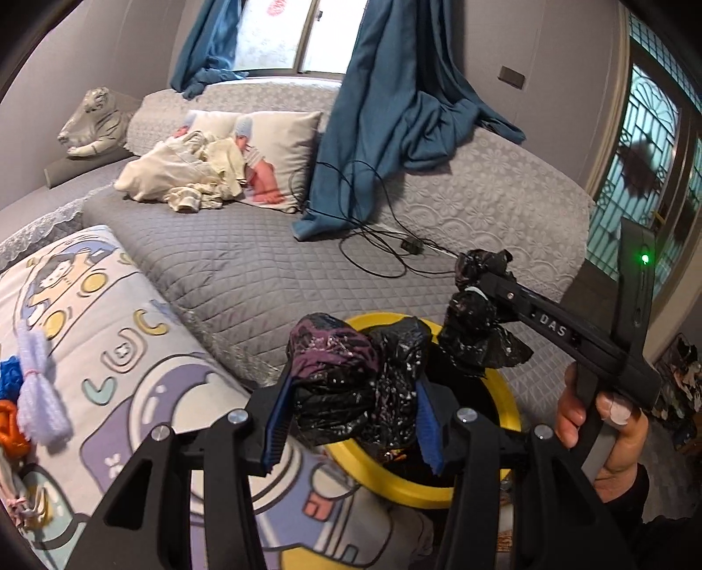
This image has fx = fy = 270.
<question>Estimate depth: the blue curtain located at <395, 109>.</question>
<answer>29.7 in</answer>
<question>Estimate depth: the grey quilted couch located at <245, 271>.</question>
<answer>21.5 in</answer>
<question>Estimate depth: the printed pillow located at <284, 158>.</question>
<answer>31.5 in</answer>
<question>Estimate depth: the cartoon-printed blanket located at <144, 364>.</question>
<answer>7.8 in</answer>
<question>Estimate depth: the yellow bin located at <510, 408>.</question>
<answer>11.5 in</answer>
